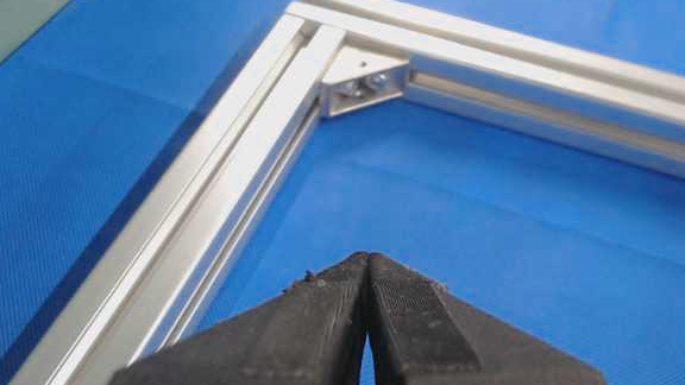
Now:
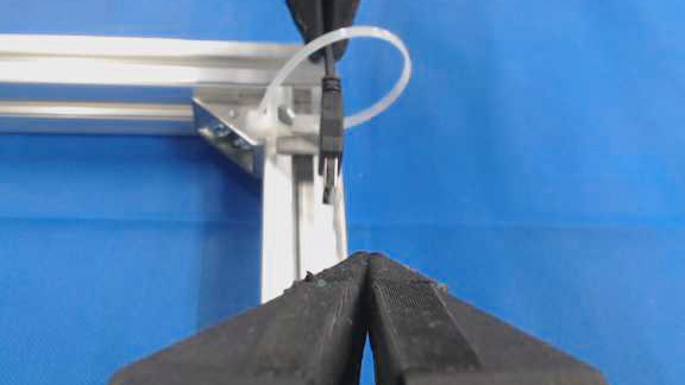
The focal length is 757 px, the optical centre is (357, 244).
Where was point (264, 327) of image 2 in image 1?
on the gripper
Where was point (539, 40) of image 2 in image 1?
out of view
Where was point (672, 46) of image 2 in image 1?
out of view
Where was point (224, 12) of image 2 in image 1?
out of view
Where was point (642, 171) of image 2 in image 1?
out of view
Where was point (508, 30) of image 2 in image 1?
out of view
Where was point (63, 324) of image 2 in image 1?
out of view
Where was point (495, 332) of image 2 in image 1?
on the gripper
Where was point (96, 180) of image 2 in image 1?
out of view
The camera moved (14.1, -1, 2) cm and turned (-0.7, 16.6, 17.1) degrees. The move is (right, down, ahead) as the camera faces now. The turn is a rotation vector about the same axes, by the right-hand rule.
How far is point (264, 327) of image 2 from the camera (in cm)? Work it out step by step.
Match in image 1: it moves with the camera, so can't triangulate
Depth by eye ≈ 9.6 cm
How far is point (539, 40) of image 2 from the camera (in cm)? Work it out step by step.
Match in image 1: out of view, so can't triangulate
Depth by eye ≈ 39.2 cm
